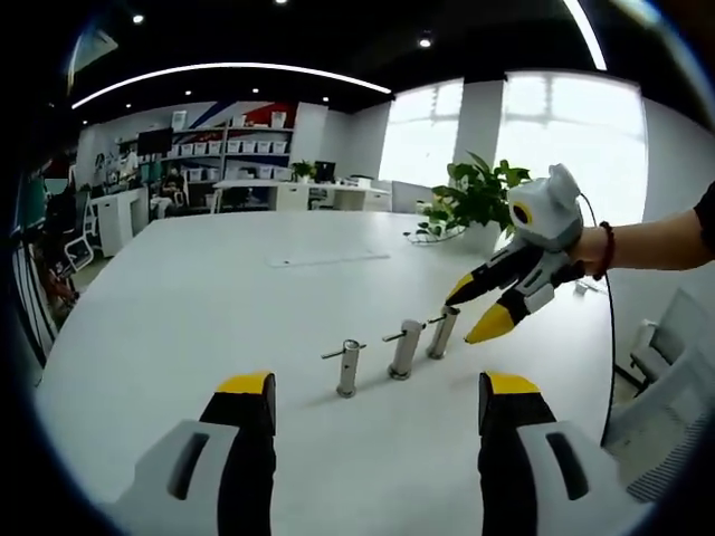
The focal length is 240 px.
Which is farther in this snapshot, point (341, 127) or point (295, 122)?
point (341, 127)

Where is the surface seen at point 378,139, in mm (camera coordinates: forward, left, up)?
(4339, -130, 2742)

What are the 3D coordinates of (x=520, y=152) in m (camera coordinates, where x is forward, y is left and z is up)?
(2.026, -1.661, 1.342)

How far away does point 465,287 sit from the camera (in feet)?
0.78

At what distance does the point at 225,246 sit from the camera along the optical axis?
1.662 ft

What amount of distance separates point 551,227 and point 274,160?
5.40m

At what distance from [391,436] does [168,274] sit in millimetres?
468

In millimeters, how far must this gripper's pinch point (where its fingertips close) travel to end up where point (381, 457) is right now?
96

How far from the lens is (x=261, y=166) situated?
14.266 feet

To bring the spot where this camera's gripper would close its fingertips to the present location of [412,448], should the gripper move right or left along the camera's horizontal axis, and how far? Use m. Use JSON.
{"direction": "right", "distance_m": 0.031}

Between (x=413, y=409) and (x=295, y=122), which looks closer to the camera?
(x=413, y=409)

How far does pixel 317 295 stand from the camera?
1.227ft

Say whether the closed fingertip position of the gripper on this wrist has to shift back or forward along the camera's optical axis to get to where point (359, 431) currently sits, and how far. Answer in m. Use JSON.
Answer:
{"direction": "forward", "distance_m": 0.054}

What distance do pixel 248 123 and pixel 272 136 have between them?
66.4 cm

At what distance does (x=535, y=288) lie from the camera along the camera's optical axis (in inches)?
7.39

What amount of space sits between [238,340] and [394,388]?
189mm

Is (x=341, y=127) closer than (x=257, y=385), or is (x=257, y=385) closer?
(x=257, y=385)

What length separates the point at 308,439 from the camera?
0.504ft

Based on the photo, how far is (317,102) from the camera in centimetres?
452.4

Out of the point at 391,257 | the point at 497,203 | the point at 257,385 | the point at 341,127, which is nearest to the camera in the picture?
the point at 257,385

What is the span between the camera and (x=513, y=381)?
0.09 meters

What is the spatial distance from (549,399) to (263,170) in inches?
214.29

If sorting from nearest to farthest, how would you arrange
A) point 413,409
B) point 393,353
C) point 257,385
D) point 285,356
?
point 257,385 → point 413,409 → point 285,356 → point 393,353

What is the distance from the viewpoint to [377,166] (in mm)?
4469

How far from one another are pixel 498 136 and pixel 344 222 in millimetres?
2470

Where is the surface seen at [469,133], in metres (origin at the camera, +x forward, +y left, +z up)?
(2.493, -1.264, 1.791)

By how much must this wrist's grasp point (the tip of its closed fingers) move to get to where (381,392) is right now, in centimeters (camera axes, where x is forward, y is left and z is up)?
(10.0, -0.6, -6.2)
